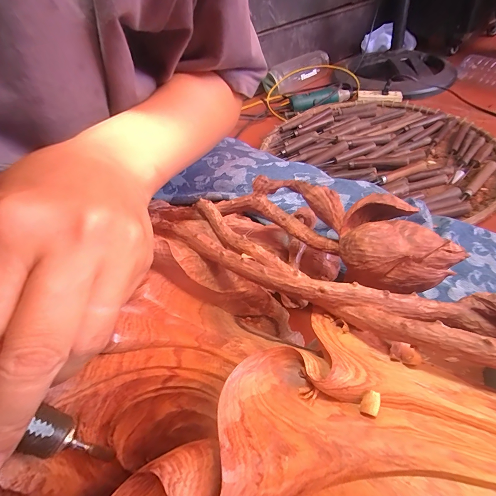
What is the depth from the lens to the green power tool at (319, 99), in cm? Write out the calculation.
Opposite edges: (290, 105), (348, 90)
Actual size across the line of sight ≈ 17.1 cm
Size in pixels = √((348 - 290)² + (105 - 90)²) = 60 px
Focal length ≈ 290 px
Depth = focal length × actual size / size in pixels = 290 × 17.1 / 60 = 82.7 cm
